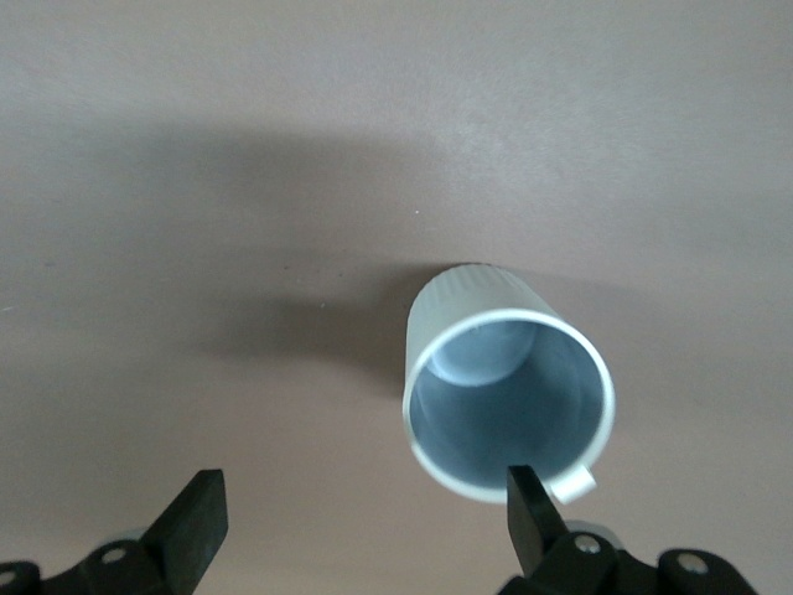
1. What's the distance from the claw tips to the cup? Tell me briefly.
Distance is 125 millimetres.
